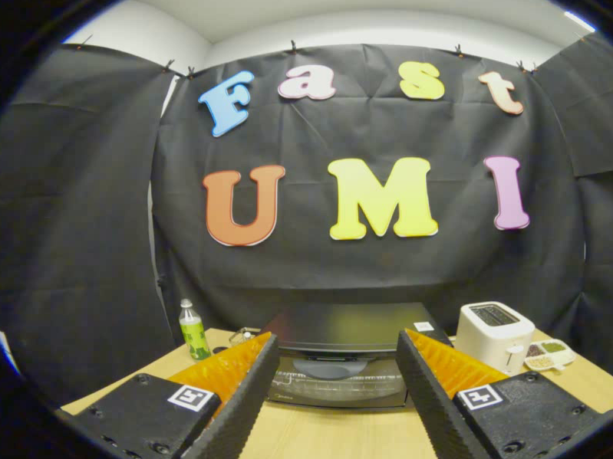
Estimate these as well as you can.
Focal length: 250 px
Question: Who is nearer to the camera, the green bottle @ (193, 332) or the white toaster @ (494, 334)?
Answer: white toaster

Question: depth check: the spot at pixel (550, 254) vs the toaster oven @ (344, 353), which is farther
Answer: spot at pixel (550, 254)

Question: Please determine how far apart the green bottle @ (193, 332) and the white toaster @ (494, 334) are. In meters, please. Digits only.
Answer: 0.666

